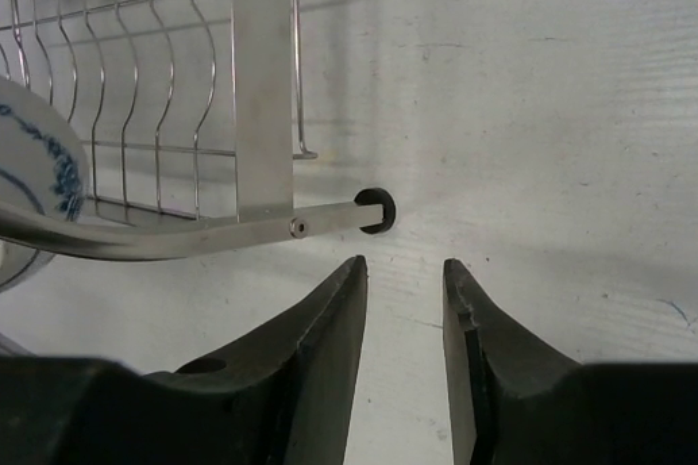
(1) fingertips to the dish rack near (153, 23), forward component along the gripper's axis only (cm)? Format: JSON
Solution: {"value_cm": 26}
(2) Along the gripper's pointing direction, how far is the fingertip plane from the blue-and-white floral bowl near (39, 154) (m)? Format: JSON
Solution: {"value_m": 0.08}
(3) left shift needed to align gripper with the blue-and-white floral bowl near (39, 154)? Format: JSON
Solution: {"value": true}
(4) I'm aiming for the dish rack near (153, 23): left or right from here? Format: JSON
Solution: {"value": "left"}
